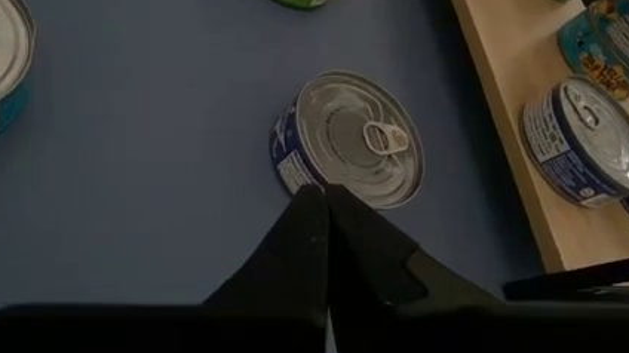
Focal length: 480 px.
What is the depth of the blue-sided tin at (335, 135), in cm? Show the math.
Real size ≈ 8.8 cm
Edges: (276, 124), (421, 151)
Apparent size = √((421 - 276)² + (151 - 124)²) = 147 px
Depth = focal length · real size / apparent size = 480 · 8.8 / 147 = 28.7 cm
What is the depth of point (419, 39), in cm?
40.0
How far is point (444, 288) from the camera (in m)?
0.062
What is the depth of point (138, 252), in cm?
21.2
